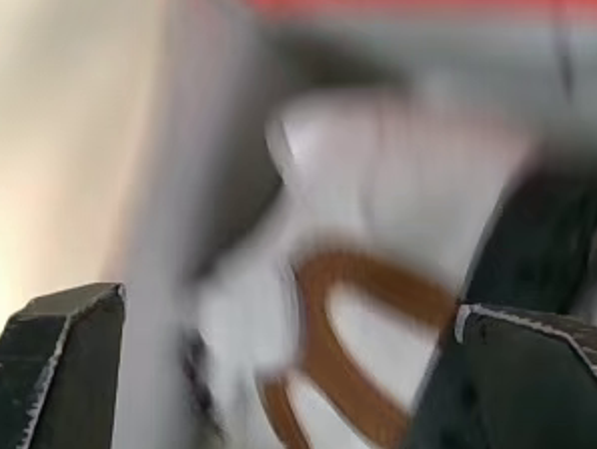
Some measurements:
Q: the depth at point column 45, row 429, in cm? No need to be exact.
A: The camera is 6 cm from point column 45, row 429.
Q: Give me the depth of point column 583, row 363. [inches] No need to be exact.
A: Somewhere near 3 in.
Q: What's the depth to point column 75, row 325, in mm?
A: I'd estimate 75 mm.
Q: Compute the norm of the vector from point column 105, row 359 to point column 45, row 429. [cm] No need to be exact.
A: approx 2 cm
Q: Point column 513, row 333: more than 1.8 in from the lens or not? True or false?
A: True.
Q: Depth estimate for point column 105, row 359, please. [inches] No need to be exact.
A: The depth is 3 in.
